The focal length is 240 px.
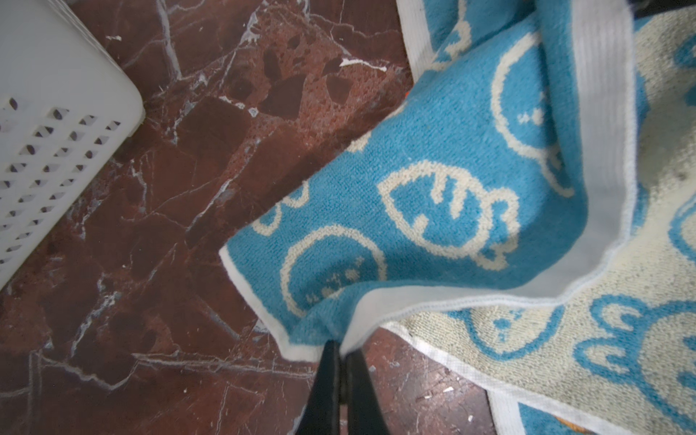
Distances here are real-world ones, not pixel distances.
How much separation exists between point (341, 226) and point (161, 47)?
16.6cm

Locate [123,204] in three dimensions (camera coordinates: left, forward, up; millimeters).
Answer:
(147, 160, 7)

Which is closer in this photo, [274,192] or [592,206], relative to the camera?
[592,206]

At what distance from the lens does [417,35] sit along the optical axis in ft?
0.437

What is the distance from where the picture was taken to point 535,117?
101 mm

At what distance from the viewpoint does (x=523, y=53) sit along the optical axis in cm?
9.8

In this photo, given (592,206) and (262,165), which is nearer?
(592,206)

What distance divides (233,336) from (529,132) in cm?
18.4

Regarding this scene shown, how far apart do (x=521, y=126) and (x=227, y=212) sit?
0.517ft

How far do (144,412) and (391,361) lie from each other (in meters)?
0.163

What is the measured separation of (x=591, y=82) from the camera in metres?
0.087

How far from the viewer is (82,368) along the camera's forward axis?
0.164 metres

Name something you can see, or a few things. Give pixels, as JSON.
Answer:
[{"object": "white perforated basket", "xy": [45, 112]}]

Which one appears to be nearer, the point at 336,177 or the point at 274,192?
the point at 336,177

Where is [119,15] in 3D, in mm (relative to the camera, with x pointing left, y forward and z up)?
(152, 163, 125)

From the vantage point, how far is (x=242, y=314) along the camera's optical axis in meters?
0.148

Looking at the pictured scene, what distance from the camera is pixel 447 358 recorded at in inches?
4.92

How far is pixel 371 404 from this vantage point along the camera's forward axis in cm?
6.4
